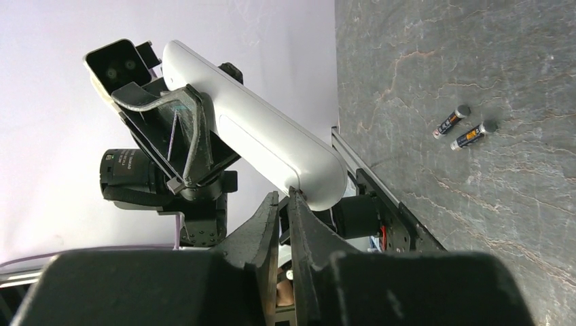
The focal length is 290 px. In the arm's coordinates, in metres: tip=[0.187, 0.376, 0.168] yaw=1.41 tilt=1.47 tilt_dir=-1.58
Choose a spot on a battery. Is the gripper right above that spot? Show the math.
Battery: at (460, 112)
Where the gripper would land: (572, 169)
Error right in the picture: about -0.076 m
Error up in the picture: about -0.040 m (measured parallel to the ground, though from here the point appears above the landing spot)
Picture right, in the arm's axes = (cos(yaw), sin(yaw)) = (cos(1.41), sin(1.41)) = (0.160, 0.987)
Picture up, in the arm's axes = (-sin(yaw), cos(yaw)) = (-0.987, 0.160)
Move = error right * picture right + error up * picture up = -0.076 * (0.160, 0.987) + (-0.040) * (-0.987, 0.160) = (0.027, -0.081) m
Target = tip + move = (0.187, 0.376) + (0.027, -0.081) = (0.214, 0.295) m
Length of the move = sqrt(0.027^2 + (-0.081)^2) = 0.085 m
Lined up (within 0.02 m)? 0.085 >= 0.02, so no
